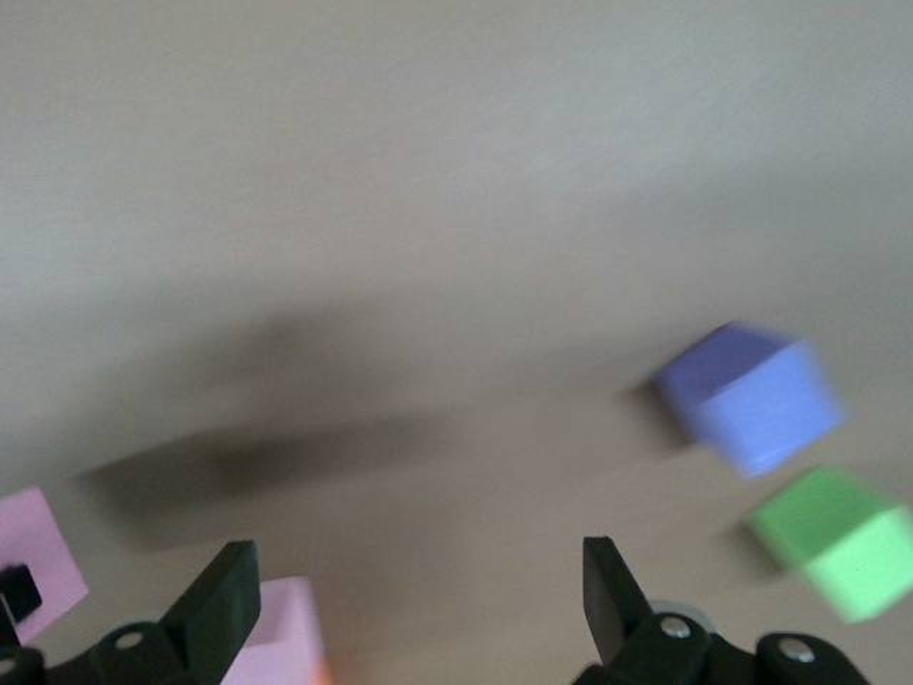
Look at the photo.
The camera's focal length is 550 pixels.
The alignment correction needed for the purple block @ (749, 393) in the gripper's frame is 17 centimetres right and 2 centimetres up.
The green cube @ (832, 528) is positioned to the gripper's right.
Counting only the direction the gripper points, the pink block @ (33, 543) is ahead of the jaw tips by 8 centimetres.
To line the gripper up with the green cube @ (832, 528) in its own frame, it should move 24 centimetres right and 7 centimetres down.
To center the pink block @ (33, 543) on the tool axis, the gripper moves 18 centimetres left and 4 centimetres down.
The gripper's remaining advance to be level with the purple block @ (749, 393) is 14 centimetres.
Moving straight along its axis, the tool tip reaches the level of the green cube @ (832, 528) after 16 centimetres.
